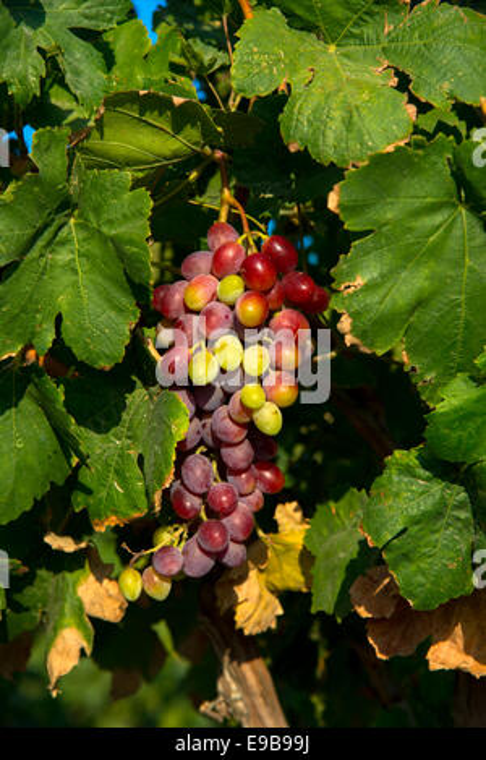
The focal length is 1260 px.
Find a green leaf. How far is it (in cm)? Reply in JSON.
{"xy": [422, 529], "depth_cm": 73.8}
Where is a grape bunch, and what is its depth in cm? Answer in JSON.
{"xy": [225, 394], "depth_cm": 79.3}
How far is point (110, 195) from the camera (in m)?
0.742
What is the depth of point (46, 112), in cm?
88.2
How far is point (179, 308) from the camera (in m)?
0.804
